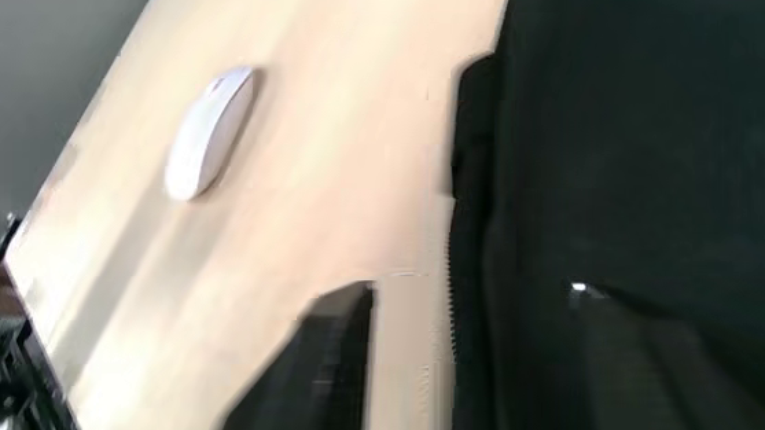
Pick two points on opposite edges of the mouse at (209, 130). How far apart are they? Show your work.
Real size ≈ 10.3 cm
Edges: (176, 200), (239, 67)
Size in pixels = √((239 - 176)² + (200 - 67)²) = 147 px
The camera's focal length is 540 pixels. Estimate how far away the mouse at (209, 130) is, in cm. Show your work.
Distance from the camera = focal length · real size / size in pixels = 540 · 10.3 / 147 = 37.8 cm
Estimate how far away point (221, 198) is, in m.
0.332
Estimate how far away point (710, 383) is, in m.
0.065
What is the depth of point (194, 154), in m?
0.352
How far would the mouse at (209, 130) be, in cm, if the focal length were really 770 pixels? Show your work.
Distance from the camera = focal length · real size / size in pixels = 770 · 10.3 / 147 = 54.0 cm
